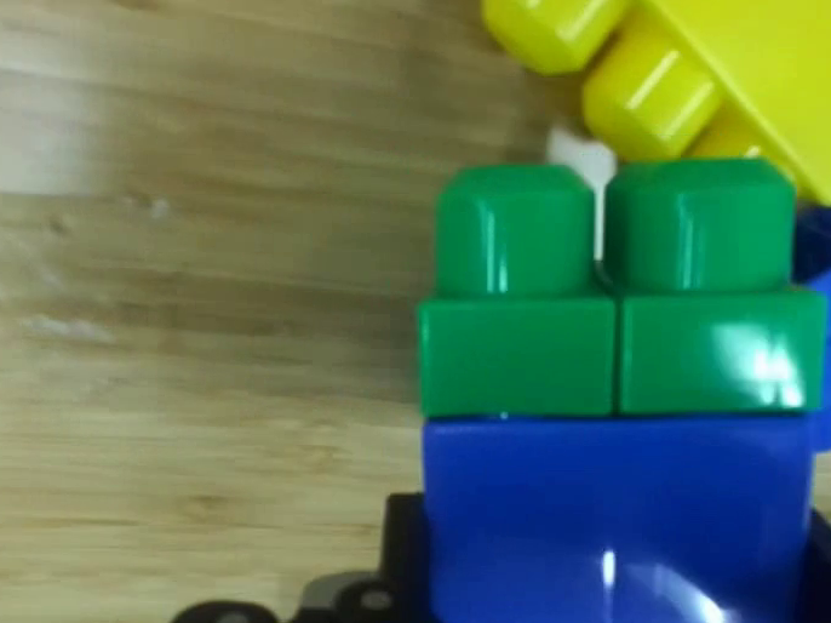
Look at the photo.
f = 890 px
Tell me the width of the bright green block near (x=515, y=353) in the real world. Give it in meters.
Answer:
0.019 m
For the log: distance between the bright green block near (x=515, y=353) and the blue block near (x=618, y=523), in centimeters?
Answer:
3.4 cm
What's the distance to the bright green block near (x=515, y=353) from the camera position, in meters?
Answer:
0.146 m
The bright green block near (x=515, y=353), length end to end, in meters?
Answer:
0.032 m
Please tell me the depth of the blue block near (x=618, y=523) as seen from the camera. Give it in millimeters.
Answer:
151 mm
